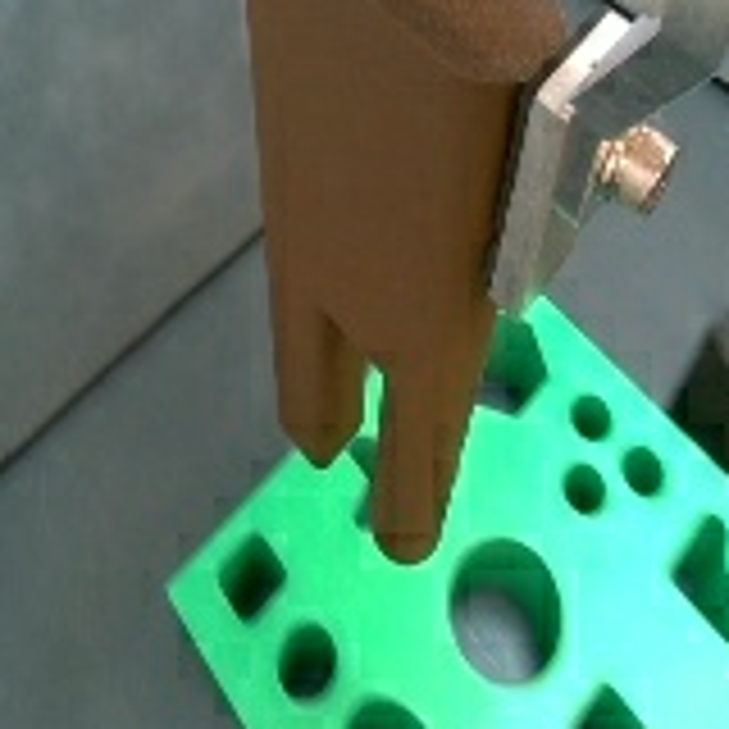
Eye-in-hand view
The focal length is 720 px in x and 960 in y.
camera range to pixel (690, 708):
0.316 m
pixel (703, 157) distance from pixel (549, 293):
0.163 m
nearer of pixel (116, 717) and pixel (676, 184):
pixel (116, 717)
3D distance between pixel (690, 708) and pixel (676, 184):
0.297 m
farther from lens, pixel (549, 293) or pixel (416, 398):
pixel (549, 293)
viewer distance to pixel (403, 93):
0.123 m
distance camera to pixel (703, 157):
0.524 m
pixel (116, 717) to pixel (416, 398) dist:
0.257 m
